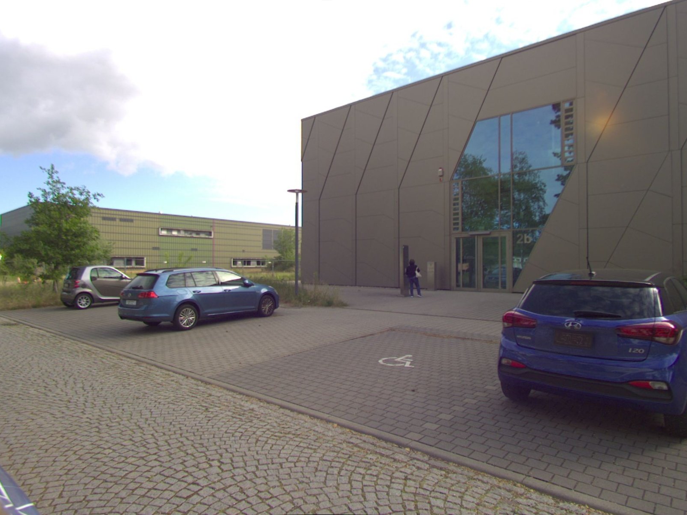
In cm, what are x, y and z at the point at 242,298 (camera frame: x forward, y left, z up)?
(1150, 272, -107)

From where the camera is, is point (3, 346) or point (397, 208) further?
point (397, 208)

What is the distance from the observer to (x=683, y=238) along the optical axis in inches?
570

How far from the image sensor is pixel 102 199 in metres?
18.8

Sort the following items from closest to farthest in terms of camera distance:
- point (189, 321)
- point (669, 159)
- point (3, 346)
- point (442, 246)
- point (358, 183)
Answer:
point (3, 346) < point (189, 321) < point (669, 159) < point (442, 246) < point (358, 183)

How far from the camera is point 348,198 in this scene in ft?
77.6

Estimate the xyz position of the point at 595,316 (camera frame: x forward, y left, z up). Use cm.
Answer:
(411, -237, -54)

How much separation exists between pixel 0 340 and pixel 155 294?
3159 mm

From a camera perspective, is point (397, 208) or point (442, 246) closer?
point (442, 246)

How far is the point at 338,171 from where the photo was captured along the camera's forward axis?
79.2 feet

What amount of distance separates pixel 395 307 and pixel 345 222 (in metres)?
10.3

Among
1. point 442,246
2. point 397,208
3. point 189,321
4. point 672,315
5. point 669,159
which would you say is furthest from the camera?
point 397,208

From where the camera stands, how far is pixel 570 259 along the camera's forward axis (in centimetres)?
1658

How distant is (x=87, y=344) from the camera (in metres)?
9.02

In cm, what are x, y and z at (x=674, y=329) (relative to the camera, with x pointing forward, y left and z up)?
(379, -285, -60)

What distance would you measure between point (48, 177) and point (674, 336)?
21.2 metres

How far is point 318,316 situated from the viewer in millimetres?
12299

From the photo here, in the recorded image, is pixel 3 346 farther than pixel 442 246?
No

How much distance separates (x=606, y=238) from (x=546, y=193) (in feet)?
96.8

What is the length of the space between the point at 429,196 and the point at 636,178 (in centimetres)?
804

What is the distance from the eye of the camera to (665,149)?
583 inches

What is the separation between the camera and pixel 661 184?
1487 cm

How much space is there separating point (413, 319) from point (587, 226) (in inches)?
355
